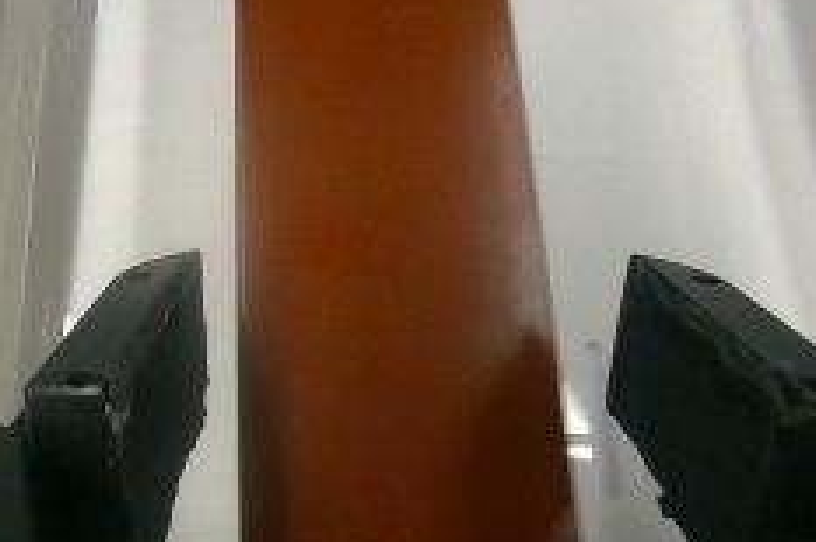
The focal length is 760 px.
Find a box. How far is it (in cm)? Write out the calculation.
Location: (383, 208)
Opposite edges: (239, 251), (540, 242)
Size in pixels = √((540 - 239)² + (251 - 242)²) = 301 px
Real size ≈ 4.7 cm
Distance = focal length · real size / size in pixels = 760 · 4.7 / 301 = 11.9 cm
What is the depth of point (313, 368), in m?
0.11
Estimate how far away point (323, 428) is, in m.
0.11
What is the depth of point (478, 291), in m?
0.12
